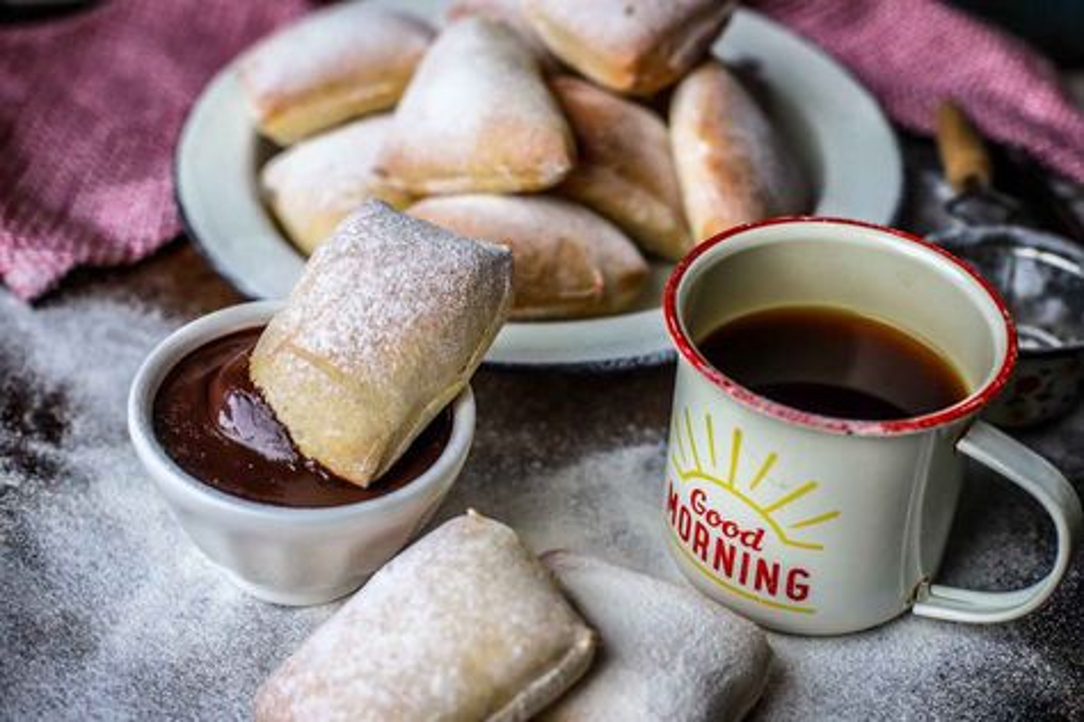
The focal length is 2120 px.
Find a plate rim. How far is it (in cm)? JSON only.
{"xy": [550, 364], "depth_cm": 61.9}
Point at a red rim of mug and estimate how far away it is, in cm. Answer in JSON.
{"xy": [829, 421], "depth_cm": 51.4}
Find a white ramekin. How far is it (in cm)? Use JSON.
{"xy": [284, 531], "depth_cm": 53.4}
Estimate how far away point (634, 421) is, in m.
0.65
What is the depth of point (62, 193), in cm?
72.7
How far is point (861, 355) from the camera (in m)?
0.57
